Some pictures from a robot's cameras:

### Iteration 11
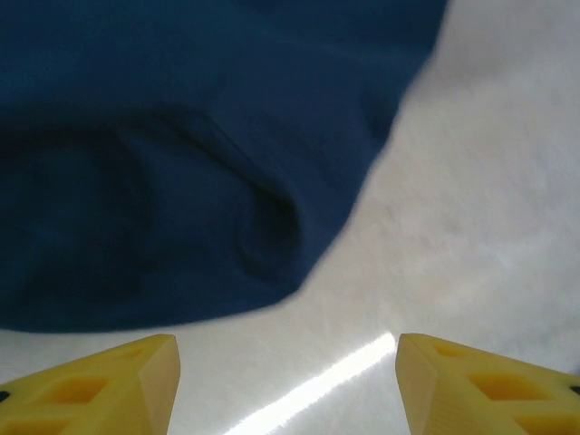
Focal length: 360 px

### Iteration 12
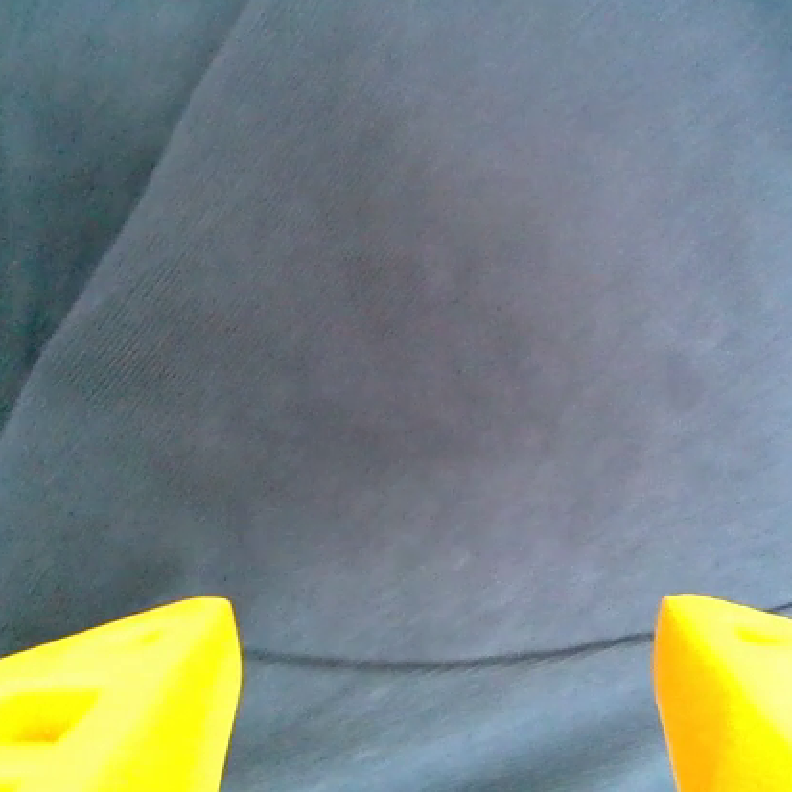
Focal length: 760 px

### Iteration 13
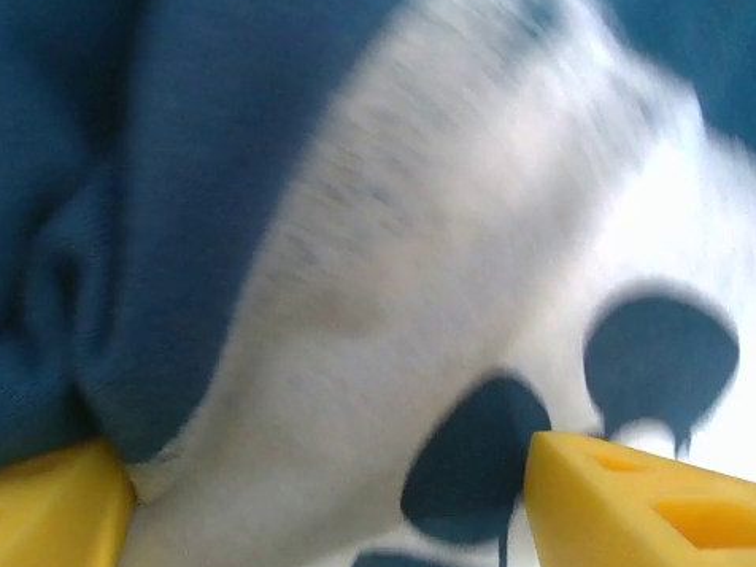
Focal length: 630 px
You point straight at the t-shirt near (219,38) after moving one centimetre to the left and six centimetres up.
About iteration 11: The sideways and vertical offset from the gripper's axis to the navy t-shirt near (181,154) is five centimetres to the left and two centimetres up.
